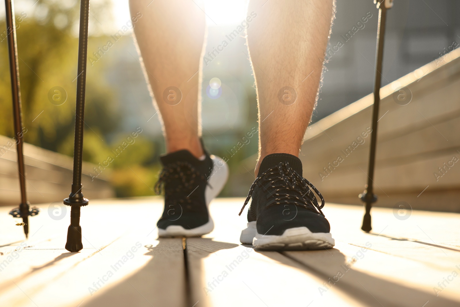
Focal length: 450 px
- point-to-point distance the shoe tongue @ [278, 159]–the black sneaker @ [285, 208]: 7.1cm
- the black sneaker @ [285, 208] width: 10.5cm
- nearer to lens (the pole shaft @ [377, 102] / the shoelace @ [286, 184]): the shoelace
